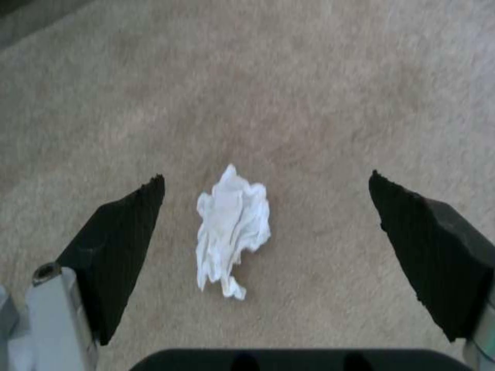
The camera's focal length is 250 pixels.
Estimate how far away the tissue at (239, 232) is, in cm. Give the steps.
Actual span ≈ 8.2 cm
Opposite edges: (198, 231), (270, 233)
Span in the image = √((270 − 198)² + (233 − 231)²) = 72 px
Distance = focal length × actual span / span in the image = 250 × 8.2 / 72 = 28.5 cm
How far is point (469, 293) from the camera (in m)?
0.072
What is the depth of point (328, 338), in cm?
24.3
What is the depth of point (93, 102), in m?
0.439
